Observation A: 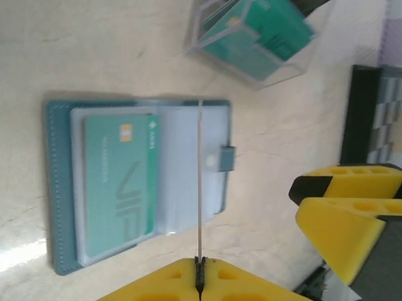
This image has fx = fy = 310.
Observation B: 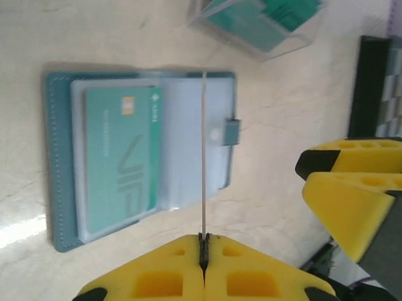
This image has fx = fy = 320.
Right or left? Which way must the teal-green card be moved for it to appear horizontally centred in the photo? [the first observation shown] Right
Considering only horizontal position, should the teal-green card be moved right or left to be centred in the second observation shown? Right
